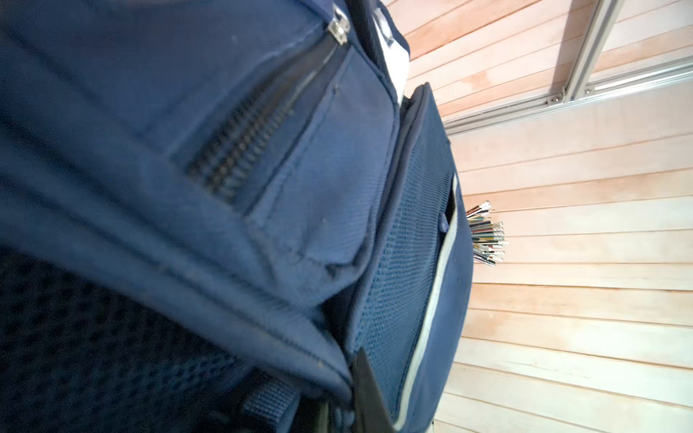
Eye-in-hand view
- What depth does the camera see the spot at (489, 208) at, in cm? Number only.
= 53.2
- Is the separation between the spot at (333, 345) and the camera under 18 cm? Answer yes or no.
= Yes.
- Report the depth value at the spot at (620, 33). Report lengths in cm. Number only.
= 48.8
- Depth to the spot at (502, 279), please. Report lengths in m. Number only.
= 0.653
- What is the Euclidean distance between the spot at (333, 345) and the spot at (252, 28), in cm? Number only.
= 9.0
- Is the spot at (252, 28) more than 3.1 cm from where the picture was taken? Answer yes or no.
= Yes.
